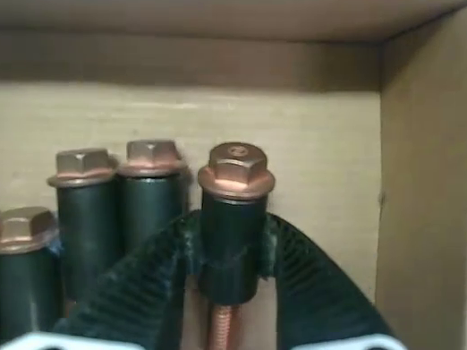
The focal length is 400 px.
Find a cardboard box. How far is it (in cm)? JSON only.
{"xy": [362, 88], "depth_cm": 13.6}
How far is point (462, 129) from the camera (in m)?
0.093
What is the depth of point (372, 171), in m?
0.137
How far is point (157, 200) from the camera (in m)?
0.117
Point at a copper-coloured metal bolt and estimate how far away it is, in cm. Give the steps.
Pixel: (80, 167)
Endpoints: (56, 170), (112, 164)
Size in the image = sqrt((112 - 56)^2 + (170 - 164)^2) = 56 px
True size: about 1.5 cm
Distance = focal length * true size / size in the image = 400 * 1.5 / 56 = 10.7 cm
